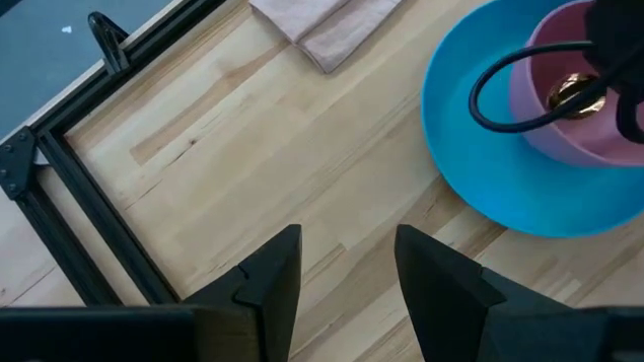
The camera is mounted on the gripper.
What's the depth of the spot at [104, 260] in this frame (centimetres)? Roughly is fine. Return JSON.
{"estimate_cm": 36}
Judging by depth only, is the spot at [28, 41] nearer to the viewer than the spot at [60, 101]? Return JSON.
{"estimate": false}
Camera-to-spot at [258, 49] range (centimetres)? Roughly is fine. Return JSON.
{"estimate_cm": 39}
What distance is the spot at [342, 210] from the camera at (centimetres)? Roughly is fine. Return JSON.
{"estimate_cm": 36}
